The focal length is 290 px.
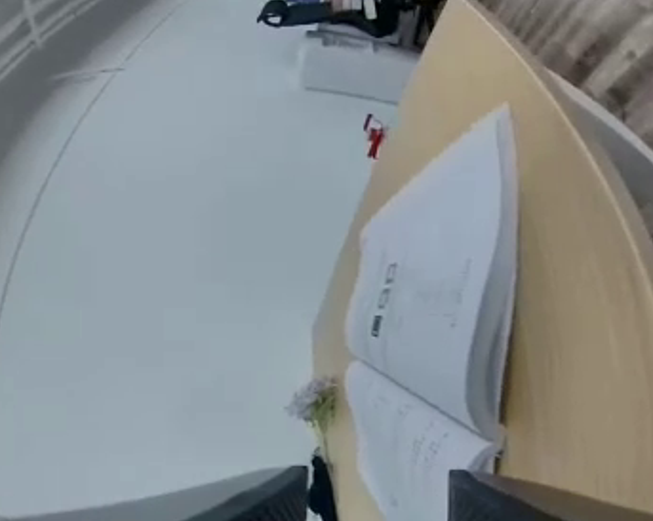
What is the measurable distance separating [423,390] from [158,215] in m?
1.388

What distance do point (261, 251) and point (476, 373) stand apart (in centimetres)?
114.8

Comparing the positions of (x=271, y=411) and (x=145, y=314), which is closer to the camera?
(x=271, y=411)

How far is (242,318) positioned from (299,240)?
1.338 ft

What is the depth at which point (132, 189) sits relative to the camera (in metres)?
1.328

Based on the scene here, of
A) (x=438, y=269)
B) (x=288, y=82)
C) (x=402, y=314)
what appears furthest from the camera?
(x=288, y=82)

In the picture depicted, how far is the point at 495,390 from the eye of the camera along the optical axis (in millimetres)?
116

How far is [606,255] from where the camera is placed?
82 mm

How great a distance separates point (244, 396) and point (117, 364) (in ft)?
1.635

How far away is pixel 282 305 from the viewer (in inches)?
43.42

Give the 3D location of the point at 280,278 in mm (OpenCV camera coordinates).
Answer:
(-181, 69, 1161)

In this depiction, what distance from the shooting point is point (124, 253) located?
1.152 metres

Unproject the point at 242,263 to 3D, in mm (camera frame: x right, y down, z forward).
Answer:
(-336, 6, 1177)

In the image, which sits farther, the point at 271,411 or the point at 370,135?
the point at 370,135

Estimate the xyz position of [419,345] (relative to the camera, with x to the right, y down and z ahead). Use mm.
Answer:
(62, 56, 180)

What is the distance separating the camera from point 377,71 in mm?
1754

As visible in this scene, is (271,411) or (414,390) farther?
(271,411)

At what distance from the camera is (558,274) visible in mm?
104

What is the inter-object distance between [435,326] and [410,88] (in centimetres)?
25.1

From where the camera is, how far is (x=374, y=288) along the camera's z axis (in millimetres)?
301

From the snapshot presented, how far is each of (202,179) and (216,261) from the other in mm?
466

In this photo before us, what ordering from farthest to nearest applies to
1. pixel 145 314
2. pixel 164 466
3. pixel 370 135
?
pixel 370 135 > pixel 145 314 > pixel 164 466

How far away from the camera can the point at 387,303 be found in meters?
0.255
